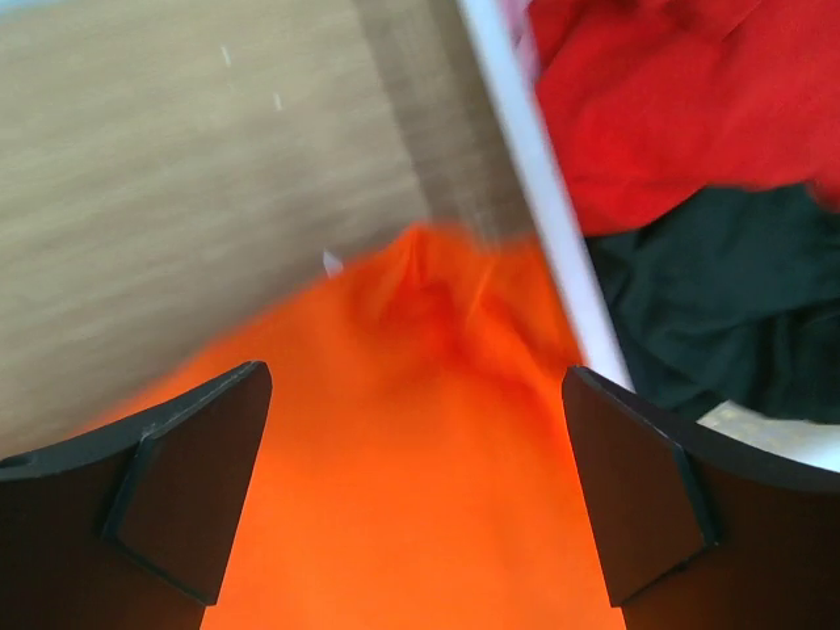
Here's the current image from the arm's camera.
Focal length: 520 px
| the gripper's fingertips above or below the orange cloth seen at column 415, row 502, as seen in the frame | above |
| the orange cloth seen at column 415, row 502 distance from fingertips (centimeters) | 16.2 |
